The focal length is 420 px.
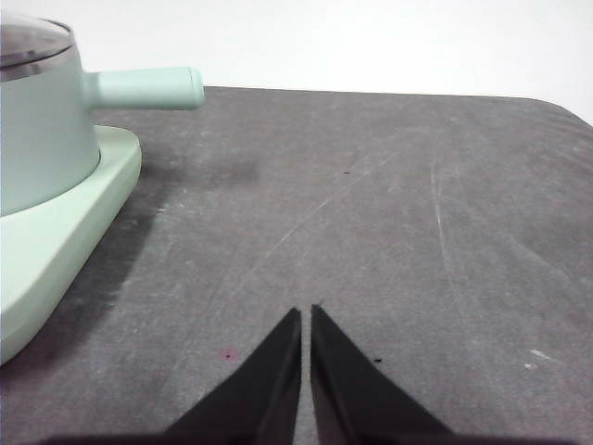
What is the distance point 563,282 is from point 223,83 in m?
0.565

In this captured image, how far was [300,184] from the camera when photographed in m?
0.433

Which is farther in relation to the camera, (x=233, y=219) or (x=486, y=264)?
(x=233, y=219)

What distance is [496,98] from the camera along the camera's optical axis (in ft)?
2.365

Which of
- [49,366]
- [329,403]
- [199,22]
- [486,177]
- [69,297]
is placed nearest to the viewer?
[329,403]

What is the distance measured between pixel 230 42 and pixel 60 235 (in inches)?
19.54

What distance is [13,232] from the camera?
0.823 ft

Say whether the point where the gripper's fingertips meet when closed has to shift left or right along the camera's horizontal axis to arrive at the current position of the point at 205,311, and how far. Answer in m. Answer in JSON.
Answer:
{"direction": "left", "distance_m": 0.067}

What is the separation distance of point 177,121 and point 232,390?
530mm

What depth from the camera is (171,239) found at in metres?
0.344

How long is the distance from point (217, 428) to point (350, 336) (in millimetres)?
211

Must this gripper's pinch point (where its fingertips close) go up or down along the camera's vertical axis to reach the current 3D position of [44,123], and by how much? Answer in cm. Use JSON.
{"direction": "up", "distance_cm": 9.1}

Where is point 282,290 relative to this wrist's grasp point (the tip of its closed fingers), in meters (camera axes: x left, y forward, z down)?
(0.017, 0.178, 0.021)

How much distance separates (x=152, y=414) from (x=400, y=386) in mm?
136

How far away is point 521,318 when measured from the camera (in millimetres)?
291

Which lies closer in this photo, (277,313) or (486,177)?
(277,313)

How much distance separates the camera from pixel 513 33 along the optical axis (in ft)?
2.143

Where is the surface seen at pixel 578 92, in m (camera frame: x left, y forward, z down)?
(-0.463, 0.707, -0.218)

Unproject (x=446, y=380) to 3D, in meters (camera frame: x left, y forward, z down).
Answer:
(-0.083, 0.246, 0.094)

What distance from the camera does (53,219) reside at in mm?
264

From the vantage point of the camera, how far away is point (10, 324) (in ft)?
0.680

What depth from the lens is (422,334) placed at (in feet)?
0.900

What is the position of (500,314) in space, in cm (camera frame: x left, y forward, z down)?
(-13.7, 29.3, 6.5)

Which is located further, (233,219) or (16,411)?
(233,219)

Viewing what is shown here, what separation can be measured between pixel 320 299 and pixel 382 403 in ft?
0.731

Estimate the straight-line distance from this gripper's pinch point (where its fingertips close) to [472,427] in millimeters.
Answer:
155

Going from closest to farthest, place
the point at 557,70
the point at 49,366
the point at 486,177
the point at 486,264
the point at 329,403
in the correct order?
the point at 329,403 < the point at 49,366 < the point at 486,264 < the point at 486,177 < the point at 557,70
